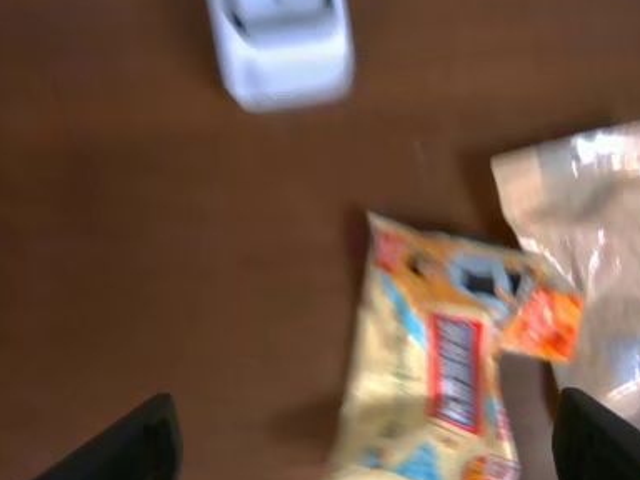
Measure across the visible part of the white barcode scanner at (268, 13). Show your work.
Actual span ≈ 9.3 cm
Opposite edges: (212, 23), (345, 1)
Span in the image = √((345 − 212)² + (23 − 1)²) = 135 px
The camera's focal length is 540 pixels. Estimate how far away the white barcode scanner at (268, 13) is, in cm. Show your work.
Depth = focal length × actual span ÷ span in the image = 540 × 9.3 ÷ 135 = 37.2 cm
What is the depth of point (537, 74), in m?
0.481
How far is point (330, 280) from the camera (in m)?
0.420
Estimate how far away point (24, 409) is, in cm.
37.0
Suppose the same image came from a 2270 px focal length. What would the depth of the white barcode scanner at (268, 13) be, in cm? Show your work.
Depth = focal length × actual span ÷ span in the image = 2270 × 9.3 ÷ 135 = 156.4 cm
